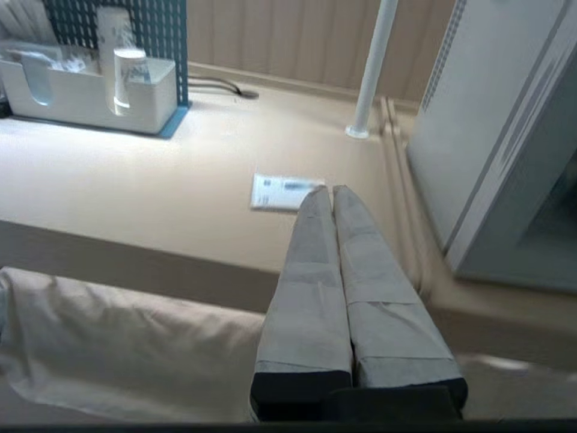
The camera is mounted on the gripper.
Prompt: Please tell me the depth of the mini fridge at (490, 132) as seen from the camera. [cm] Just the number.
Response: 48.1

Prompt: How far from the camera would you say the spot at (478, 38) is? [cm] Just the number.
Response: 54.9

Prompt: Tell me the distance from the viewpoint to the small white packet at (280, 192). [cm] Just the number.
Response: 65.4

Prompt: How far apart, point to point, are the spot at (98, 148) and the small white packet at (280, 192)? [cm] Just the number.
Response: 33.4

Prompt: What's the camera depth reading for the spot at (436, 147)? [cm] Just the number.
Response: 65.9

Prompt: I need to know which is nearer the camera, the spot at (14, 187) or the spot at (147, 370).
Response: spot at (14, 187)

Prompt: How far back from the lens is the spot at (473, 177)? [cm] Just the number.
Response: 51.1

